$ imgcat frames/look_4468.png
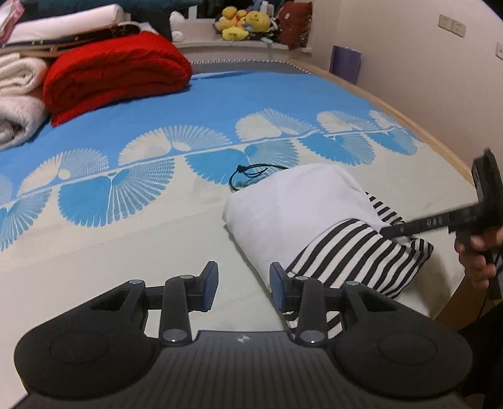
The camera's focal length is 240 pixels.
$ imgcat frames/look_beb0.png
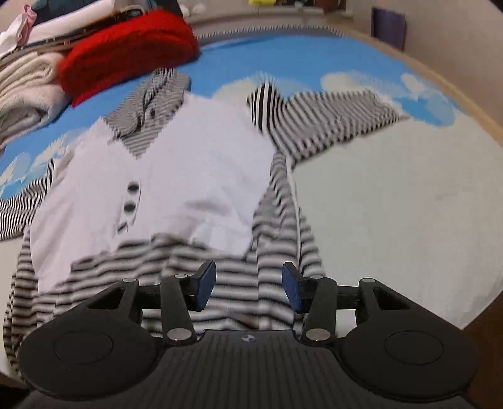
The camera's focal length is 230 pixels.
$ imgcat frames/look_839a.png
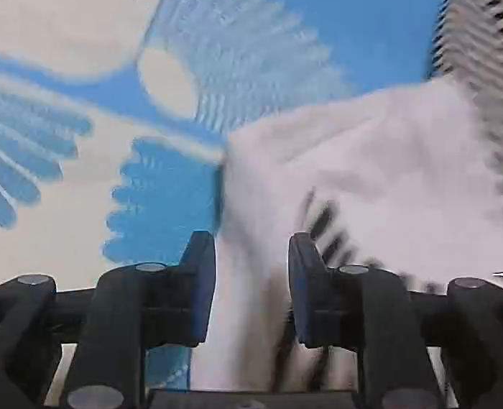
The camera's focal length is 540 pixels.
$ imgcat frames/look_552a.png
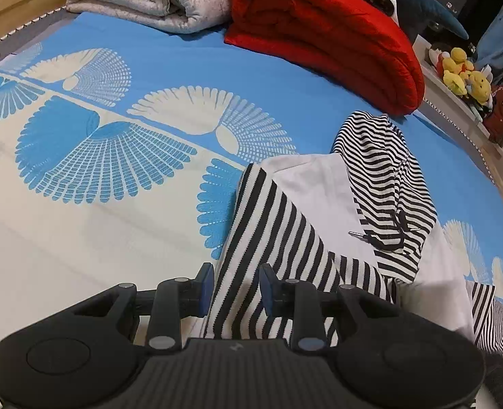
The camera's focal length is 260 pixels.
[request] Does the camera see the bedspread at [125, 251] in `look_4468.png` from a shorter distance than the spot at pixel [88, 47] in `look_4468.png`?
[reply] yes
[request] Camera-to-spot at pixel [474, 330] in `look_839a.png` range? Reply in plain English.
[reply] 8.1 cm.
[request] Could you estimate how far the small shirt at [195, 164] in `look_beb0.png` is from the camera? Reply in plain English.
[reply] Maybe 36.6 cm.
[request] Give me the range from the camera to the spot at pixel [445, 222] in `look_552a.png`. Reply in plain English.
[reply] 44.3 cm.
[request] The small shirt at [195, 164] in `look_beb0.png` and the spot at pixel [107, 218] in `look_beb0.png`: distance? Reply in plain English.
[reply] Just about 16.6 cm.
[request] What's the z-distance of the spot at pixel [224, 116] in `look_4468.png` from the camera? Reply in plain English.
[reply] I'd estimate 65.4 cm.
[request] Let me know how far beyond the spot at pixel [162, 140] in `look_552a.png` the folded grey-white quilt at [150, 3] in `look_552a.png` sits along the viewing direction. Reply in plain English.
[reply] Estimated 14.5 cm.
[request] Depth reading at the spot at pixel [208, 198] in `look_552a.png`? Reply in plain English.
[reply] I'd say 28.9 cm.
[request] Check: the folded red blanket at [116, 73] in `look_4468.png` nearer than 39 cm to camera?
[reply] no
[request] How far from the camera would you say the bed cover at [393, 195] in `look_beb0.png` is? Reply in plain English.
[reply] That's 30.6 cm.
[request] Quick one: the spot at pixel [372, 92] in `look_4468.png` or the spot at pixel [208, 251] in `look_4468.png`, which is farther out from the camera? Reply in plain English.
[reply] The spot at pixel [372, 92] in `look_4468.png` is further.
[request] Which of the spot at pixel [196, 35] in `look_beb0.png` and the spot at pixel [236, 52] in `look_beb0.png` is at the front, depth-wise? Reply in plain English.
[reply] The spot at pixel [236, 52] in `look_beb0.png`, I think.
